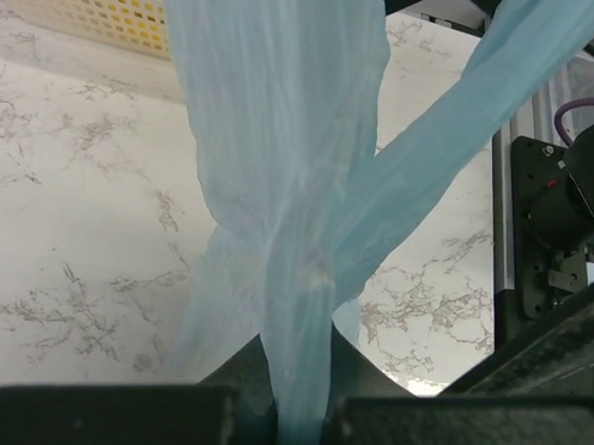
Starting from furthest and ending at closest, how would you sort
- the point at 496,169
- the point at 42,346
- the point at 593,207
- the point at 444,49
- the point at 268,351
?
the point at 444,49
the point at 496,169
the point at 593,207
the point at 42,346
the point at 268,351

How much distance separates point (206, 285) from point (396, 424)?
340mm

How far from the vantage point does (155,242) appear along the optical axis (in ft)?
1.236

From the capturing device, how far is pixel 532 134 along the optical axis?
0.513 m

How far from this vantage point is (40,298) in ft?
1.121

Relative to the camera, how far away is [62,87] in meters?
0.420

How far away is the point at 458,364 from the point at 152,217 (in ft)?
0.920

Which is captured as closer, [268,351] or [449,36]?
[268,351]

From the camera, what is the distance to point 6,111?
39.9cm

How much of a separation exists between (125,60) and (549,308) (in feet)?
1.475

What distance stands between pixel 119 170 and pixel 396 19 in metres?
0.355

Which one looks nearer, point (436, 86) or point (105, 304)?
point (105, 304)

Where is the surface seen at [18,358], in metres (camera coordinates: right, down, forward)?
(-0.194, 0.095, 0.322)

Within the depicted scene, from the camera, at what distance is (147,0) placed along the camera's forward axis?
1.150 ft

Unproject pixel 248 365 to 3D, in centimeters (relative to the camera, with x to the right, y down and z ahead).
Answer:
(-0.9, 2.7, 8.9)

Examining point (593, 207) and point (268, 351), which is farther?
point (593, 207)

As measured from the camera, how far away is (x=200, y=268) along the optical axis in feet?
1.203

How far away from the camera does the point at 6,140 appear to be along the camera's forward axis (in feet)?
1.273

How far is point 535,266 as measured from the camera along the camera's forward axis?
1.404 feet

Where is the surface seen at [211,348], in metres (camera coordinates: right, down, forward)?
(-0.063, 0.093, 0.341)

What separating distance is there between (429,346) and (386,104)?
24.7 centimetres

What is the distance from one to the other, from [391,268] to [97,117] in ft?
0.943

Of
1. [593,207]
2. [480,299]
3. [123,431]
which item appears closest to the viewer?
[123,431]
